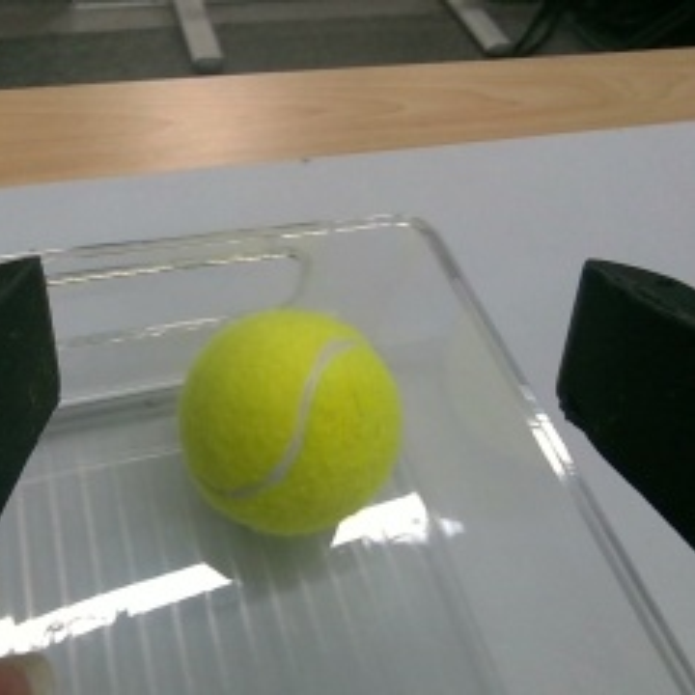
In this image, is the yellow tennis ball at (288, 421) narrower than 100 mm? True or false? true
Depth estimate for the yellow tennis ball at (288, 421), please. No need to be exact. 0.17 m
